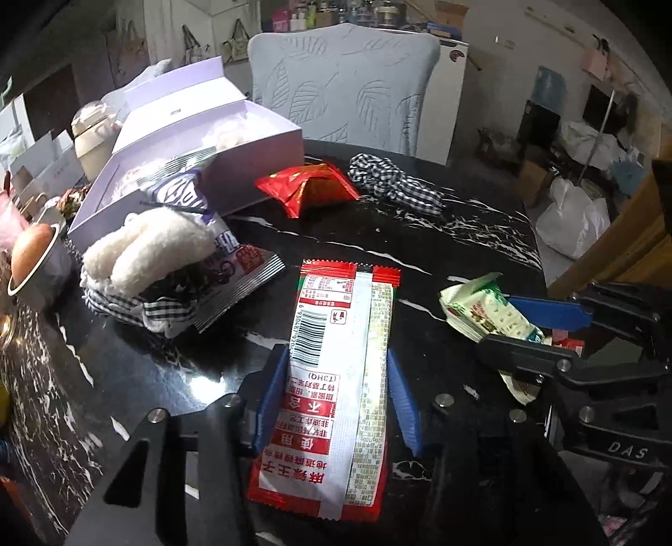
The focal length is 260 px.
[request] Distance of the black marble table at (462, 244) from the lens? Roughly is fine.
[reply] 18 cm
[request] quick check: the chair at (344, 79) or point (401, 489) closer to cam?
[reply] Point (401, 489)
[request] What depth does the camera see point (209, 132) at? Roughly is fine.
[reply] 30 cm
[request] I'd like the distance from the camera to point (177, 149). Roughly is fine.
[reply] 29 cm
